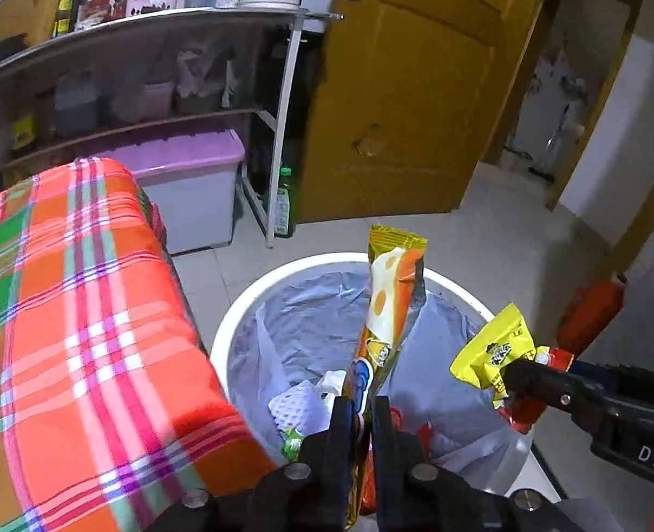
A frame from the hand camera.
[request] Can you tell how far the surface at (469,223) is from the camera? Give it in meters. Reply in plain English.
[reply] The depth of the surface at (469,223) is 1.490 meters.
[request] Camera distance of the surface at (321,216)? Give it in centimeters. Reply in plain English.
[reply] In camera coordinates, the surface at (321,216) has a depth of 122.9 centimeters.
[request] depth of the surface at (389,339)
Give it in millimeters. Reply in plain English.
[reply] The camera is separated from the surface at (389,339) by 120 millimeters.
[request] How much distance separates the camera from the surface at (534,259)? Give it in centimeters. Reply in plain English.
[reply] From the lens, the surface at (534,259) is about 137.4 centimeters away.
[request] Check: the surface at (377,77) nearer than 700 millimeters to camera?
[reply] No
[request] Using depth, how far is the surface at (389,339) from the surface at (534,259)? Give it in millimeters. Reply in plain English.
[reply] The real-world distance between the surface at (389,339) and the surface at (534,259) is approximately 1583 millimeters.
